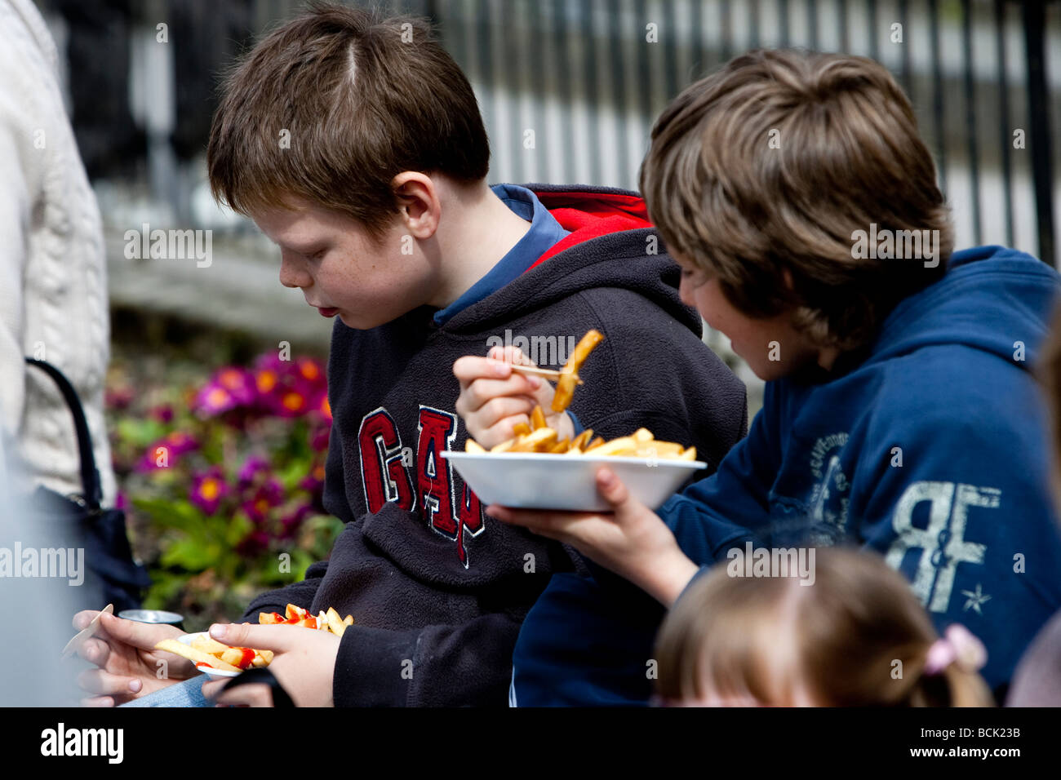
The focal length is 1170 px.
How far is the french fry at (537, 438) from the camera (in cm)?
164.2
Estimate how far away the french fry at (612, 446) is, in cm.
160.1
